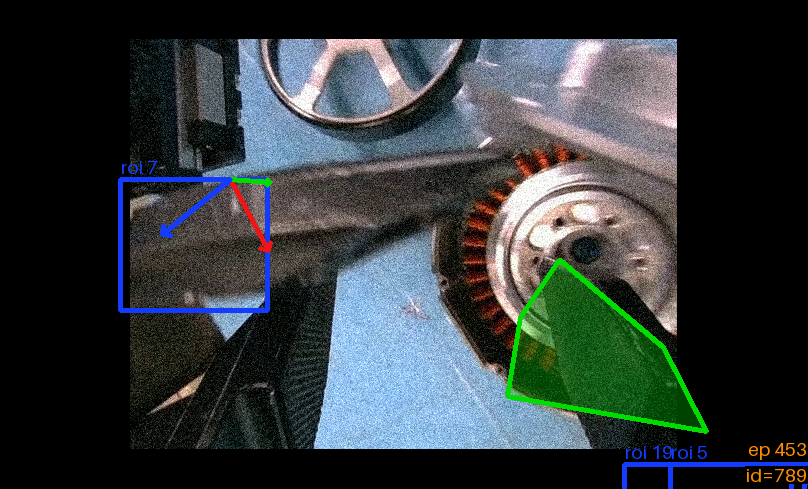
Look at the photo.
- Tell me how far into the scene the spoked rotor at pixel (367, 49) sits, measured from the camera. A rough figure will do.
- 0.15m
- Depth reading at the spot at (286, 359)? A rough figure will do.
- 0.06m
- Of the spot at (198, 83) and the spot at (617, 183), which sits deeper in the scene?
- The spot at (617, 183)
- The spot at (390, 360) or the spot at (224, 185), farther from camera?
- The spot at (390, 360)
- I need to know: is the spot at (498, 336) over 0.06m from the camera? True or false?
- True
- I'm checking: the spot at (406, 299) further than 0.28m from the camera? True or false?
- False
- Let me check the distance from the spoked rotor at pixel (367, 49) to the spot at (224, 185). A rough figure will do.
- 0.11m
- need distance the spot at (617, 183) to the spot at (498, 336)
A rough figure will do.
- 0.06m
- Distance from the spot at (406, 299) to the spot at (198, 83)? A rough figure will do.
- 0.12m
